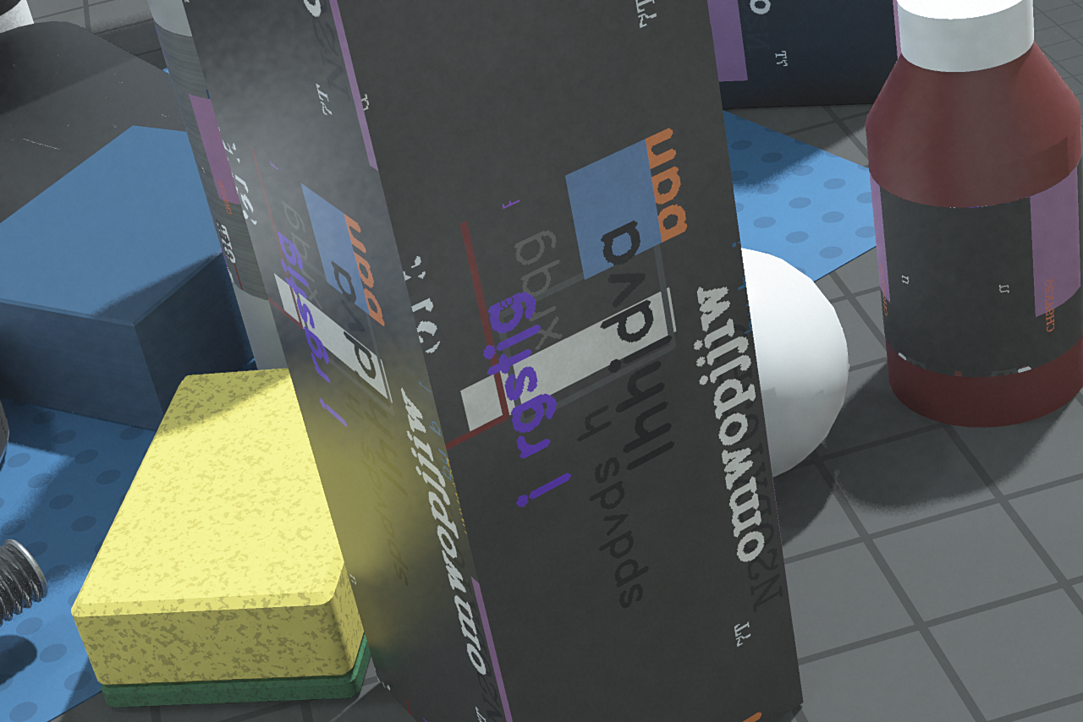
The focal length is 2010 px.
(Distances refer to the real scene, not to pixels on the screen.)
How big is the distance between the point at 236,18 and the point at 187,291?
21.6cm

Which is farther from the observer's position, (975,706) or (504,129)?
(975,706)

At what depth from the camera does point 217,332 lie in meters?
0.562

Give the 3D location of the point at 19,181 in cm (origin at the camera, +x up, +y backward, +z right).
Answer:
(6.1, -68.1, -17.7)

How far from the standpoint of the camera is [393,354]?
346 millimetres

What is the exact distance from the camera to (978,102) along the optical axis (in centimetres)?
45.1

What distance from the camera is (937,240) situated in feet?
1.530

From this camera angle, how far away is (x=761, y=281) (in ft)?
1.515

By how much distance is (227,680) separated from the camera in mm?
451

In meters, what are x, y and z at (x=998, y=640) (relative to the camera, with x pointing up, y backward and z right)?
(-0.060, -0.429, 0.097)

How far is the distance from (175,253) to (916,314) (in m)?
0.208

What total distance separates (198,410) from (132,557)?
58 mm

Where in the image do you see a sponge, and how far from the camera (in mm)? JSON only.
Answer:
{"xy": [223, 560], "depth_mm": 448}

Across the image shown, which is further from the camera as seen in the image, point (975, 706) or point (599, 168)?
point (975, 706)

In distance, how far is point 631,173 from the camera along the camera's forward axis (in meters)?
0.342

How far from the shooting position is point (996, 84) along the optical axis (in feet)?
1.479

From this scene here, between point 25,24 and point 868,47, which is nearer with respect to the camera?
point 868,47

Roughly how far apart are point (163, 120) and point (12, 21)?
0.472 ft
